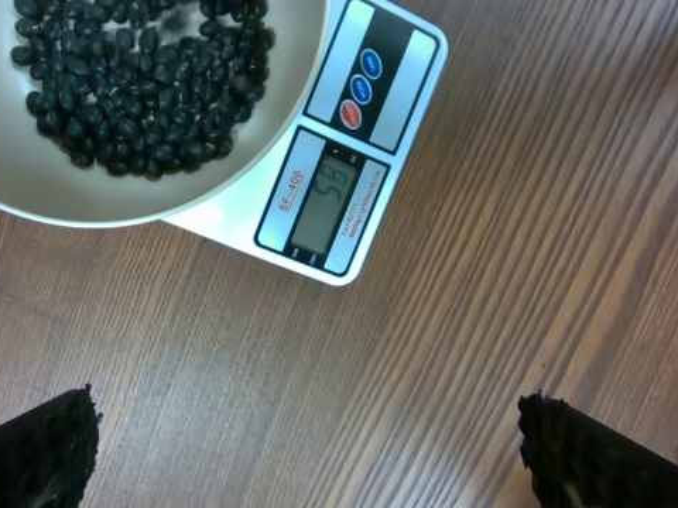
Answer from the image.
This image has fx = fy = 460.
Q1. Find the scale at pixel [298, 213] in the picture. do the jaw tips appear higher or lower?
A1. Lower.

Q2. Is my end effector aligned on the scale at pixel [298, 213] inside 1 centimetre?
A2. No

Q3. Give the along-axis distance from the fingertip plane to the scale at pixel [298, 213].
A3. Approx. 6.5 inches.

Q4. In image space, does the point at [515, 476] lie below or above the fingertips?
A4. Below.

